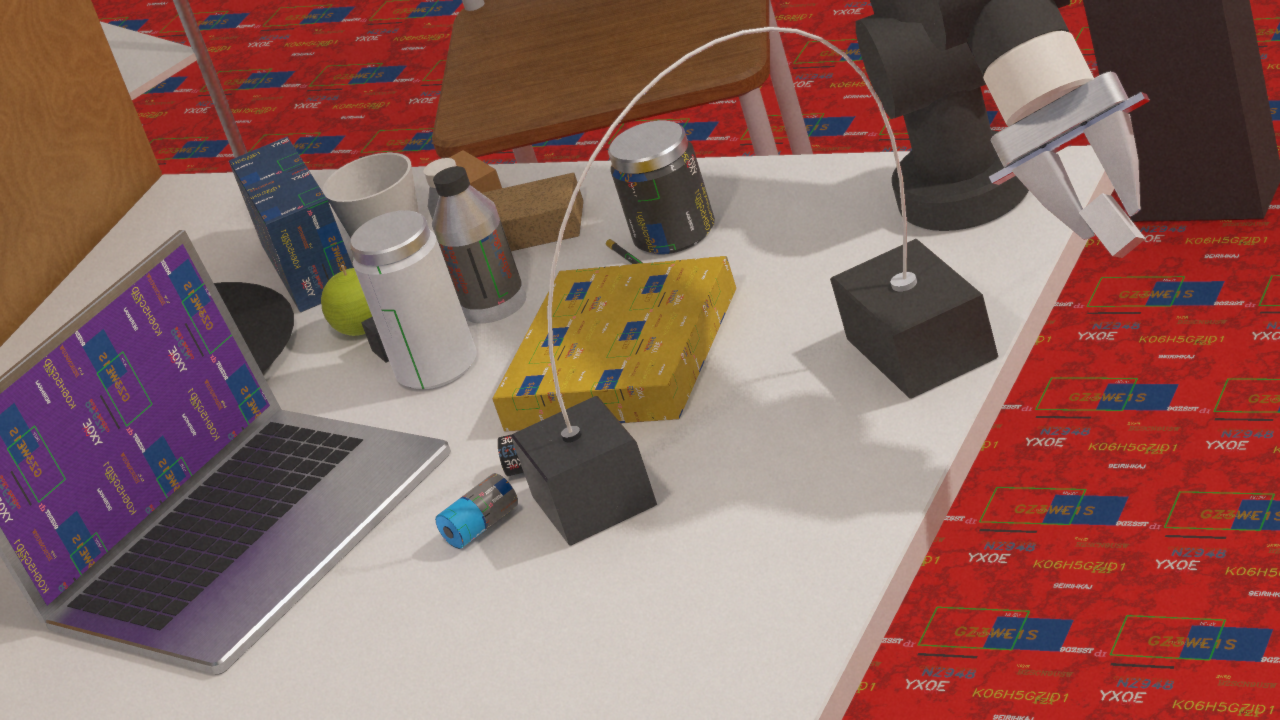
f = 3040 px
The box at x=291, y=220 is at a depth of 2.78 m.
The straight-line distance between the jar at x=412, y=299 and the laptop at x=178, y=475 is 0.25 m.
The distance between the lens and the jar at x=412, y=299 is 2.59 m.
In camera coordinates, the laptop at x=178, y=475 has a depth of 2.58 m.
